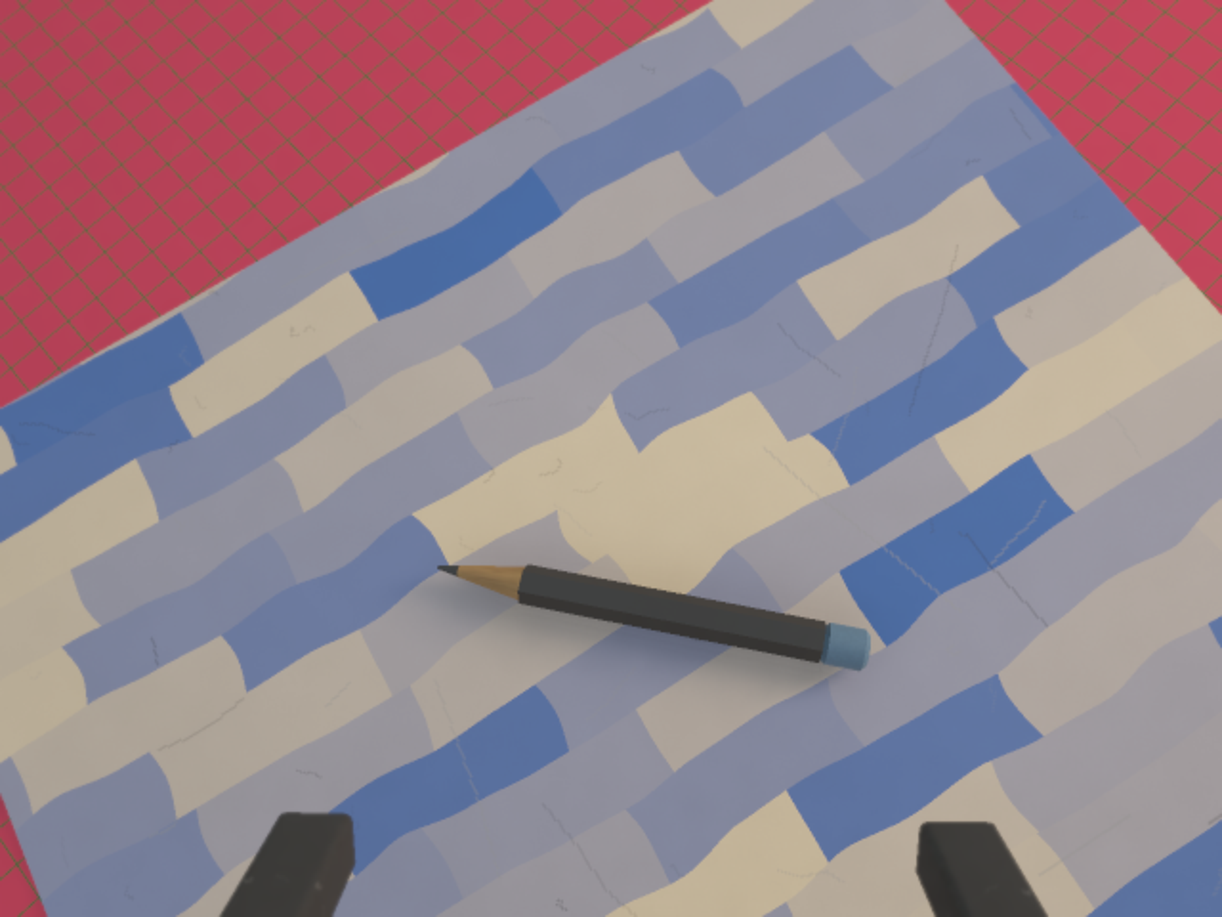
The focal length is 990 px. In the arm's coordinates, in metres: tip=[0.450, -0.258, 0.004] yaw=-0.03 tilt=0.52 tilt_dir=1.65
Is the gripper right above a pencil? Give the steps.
Pencil: pixel (674, 614)
Where the gripper would land: (661, 796)
Gap right in the image: about 0.004 m
Gap up in the image: about 0.038 m
Image right, in the arm's axes = (cos(yaw), sin(yaw)) = (cos(-0.03), sin(-0.03)) = (1.000, -0.030)
Image up, in the arm's axes = (-sin(yaw), cos(yaw)) = (0.030, 1.000)
Move = gap right * image right + gap up * image up = 0.004 * (1.000, -0.030) + 0.038 * (0.030, 1.000) = (0.005, 0.038) m
Goal = tip + move = (0.450, -0.258) + (0.005, 0.038) = (0.455, -0.220) m
Distance to move = sqrt(0.005^2 + 0.038^2) = 0.038 m
Lined up (within 0.02 m)? 0.038 >= 0.02, so no
